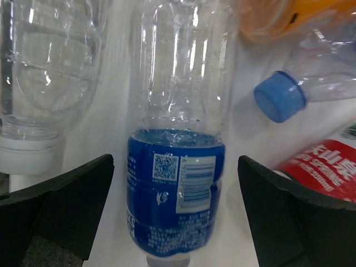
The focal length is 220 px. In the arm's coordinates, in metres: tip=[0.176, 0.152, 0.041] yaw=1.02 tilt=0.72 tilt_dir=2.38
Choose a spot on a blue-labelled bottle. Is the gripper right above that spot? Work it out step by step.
Blue-labelled bottle: at (175, 183)
Spot straight below the gripper: (174, 159)
Error right in the image ~ -0.004 m
Error up in the image ~ -0.003 m
Image right, in the arm's axes = (cos(yaw), sin(yaw)) = (cos(1.02), sin(1.02)) = (0.523, 0.852)
Image up, in the arm's axes = (-sin(yaw), cos(yaw)) = (-0.852, 0.523)
Move = error right * image right + error up * image up = -0.004 * (0.523, 0.852) + (-0.003) * (-0.852, 0.523) = (0.000, -0.005) m
Goal = tip + move = (0.176, 0.152) + (0.000, -0.005) = (0.176, 0.147) m
Distance to move = sqrt(0.000**2 + (-0.005)**2) = 0.005 m
Lined up (within 0.02 m)? 0.005 < 0.02, so yes
